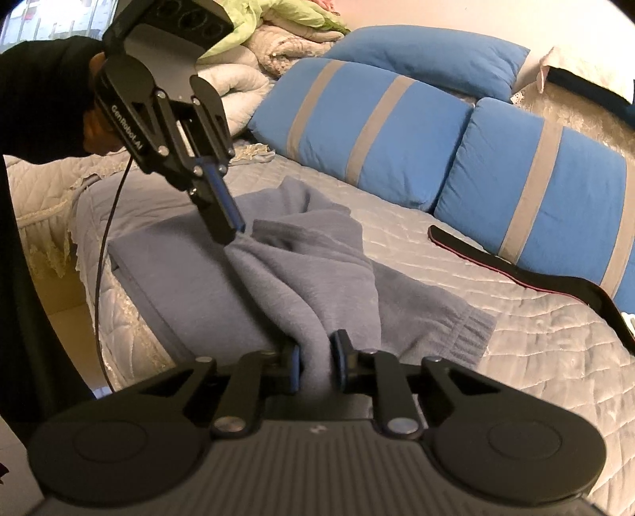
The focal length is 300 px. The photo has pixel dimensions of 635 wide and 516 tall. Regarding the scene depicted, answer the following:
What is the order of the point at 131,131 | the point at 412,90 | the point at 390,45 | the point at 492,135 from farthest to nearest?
the point at 390,45 > the point at 412,90 > the point at 492,135 > the point at 131,131

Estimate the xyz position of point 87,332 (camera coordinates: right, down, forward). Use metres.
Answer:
(-0.635, 0.177, 0.627)

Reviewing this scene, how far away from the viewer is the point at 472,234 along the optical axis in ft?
1.70

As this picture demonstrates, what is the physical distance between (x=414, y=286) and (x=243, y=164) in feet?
1.94

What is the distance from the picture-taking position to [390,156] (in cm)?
60.4

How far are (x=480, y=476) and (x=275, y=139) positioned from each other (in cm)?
85.0

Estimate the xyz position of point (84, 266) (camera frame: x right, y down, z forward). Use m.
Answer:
(-0.311, -0.004, 0.307)

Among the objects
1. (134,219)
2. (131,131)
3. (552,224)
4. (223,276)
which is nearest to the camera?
(131,131)

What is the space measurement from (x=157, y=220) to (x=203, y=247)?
0.20 metres

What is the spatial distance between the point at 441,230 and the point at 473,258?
0.09 meters

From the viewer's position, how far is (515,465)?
0.116 feet

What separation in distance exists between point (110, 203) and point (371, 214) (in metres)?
0.44

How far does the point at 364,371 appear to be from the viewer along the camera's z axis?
0.317 ft

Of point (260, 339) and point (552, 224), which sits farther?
point (552, 224)

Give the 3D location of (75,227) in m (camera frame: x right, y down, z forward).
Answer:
(-0.446, -0.077, 0.410)

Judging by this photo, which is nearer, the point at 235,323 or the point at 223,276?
the point at 235,323

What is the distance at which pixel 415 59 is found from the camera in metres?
0.62

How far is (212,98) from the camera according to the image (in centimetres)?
20.7

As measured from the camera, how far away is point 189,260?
0.658 ft

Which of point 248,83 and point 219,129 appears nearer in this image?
point 219,129

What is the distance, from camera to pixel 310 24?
2.484 feet

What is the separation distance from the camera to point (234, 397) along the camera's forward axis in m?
0.07

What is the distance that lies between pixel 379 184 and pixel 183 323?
1.810 feet
